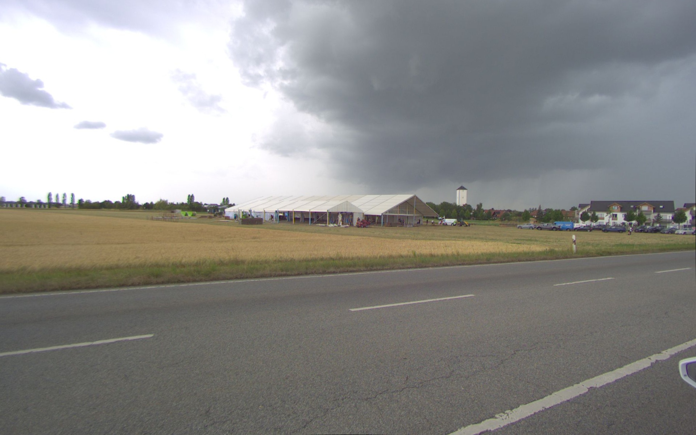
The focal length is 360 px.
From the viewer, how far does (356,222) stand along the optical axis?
71.3 meters

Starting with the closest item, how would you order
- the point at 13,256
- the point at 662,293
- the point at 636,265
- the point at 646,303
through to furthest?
the point at 646,303 < the point at 662,293 < the point at 13,256 < the point at 636,265

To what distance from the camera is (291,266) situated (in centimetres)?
1024

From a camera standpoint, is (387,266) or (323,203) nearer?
(387,266)

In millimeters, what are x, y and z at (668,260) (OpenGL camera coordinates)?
(13200, -1629, -14812)

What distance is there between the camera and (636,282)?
9.07 m

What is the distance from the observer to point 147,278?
834 cm

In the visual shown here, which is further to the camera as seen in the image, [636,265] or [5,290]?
[636,265]

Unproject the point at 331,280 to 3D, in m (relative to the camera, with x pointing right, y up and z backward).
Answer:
(-0.47, -1.43, -8.80)

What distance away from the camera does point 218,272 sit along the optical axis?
919cm

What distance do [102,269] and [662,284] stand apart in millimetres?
14163

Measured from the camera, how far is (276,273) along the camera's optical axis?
31.8ft

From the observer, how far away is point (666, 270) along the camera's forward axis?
11542 mm

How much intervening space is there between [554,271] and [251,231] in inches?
1093

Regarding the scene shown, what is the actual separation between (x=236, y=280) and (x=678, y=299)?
945 centimetres

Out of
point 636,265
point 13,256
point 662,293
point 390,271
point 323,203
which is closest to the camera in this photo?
point 662,293

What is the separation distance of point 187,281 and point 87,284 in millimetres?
1964

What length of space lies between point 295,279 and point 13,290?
5561mm

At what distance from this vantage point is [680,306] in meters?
6.49

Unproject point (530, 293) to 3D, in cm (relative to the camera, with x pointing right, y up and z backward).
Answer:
(380, -148, -754)

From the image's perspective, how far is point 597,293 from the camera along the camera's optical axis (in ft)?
24.8

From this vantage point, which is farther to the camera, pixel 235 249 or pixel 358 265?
pixel 235 249

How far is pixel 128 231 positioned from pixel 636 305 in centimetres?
3200
